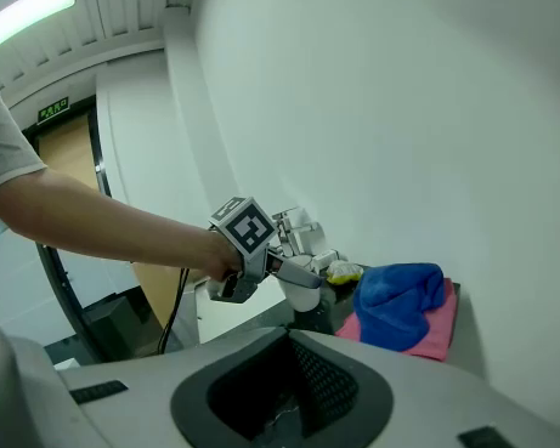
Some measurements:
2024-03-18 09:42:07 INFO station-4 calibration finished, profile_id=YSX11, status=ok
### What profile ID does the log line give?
YSX11

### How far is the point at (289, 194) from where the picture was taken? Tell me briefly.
About 63.2 centimetres.

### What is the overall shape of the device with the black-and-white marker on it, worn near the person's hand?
Like a cube

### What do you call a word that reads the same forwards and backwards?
A word that reads the same in both directions is called a palindrome.

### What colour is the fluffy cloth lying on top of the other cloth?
The fluffy cloth on top is blue.

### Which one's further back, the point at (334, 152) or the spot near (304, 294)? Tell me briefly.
That's the point at (334, 152).

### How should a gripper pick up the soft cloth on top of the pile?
Pinch a raised fold of the cloth and lift it slowly so the cloth beneath stays in place.

